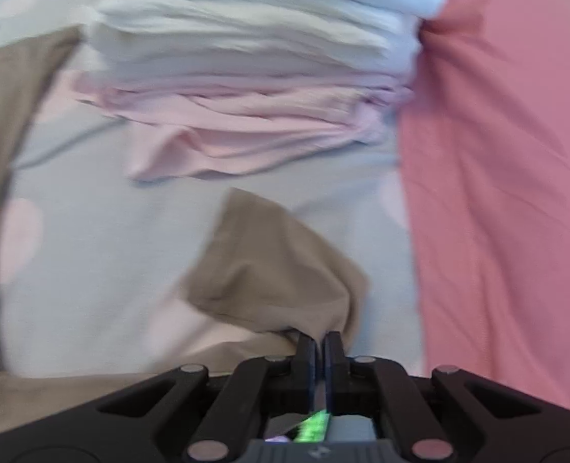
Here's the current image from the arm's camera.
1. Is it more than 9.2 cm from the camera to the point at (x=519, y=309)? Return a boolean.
true
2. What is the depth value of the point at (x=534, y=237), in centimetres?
21.5 cm
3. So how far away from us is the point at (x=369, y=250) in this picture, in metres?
0.256 m
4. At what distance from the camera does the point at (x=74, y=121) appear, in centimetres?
28.2 cm
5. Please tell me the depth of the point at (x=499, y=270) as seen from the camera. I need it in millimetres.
231 mm
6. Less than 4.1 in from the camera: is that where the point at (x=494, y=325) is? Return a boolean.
false
